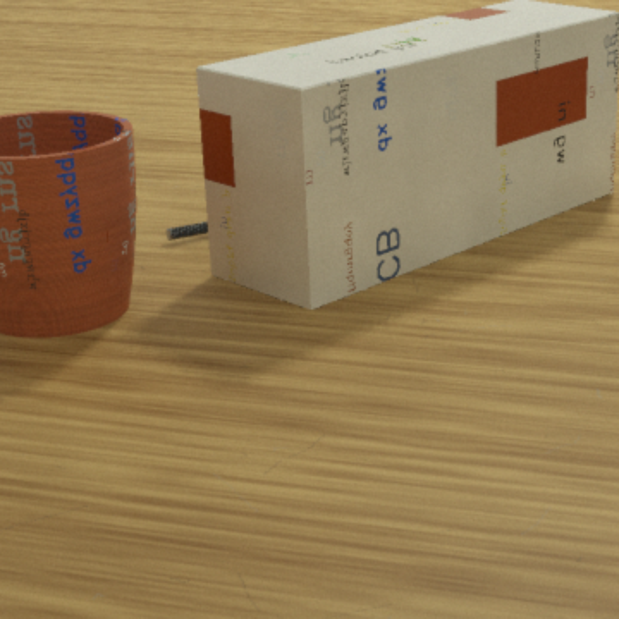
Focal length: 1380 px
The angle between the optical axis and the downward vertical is 68 degrees.
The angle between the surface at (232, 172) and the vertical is 0 degrees.
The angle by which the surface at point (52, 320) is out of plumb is 11 degrees.
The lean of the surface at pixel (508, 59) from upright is 0 degrees.
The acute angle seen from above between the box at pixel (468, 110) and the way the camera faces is 48 degrees.
